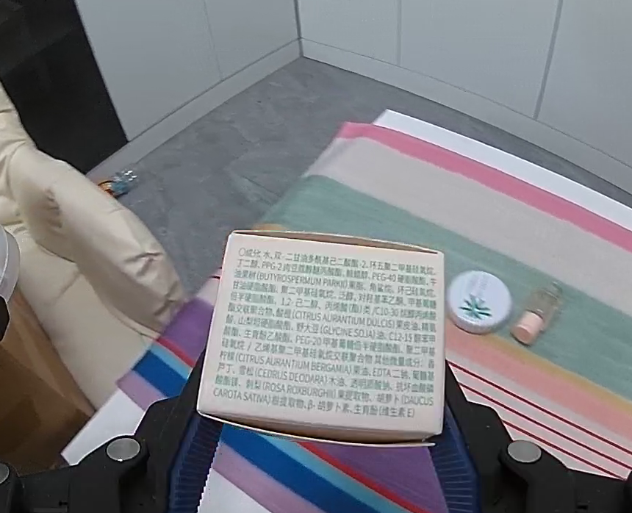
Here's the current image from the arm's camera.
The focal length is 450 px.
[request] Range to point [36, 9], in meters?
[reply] Approx. 0.799 m
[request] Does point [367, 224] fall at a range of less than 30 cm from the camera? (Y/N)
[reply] N
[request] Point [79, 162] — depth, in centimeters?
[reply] Approx. 113.3 cm
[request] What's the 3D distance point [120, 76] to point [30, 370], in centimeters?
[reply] Approx. 104.9 cm
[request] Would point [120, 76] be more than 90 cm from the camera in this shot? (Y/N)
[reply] Y
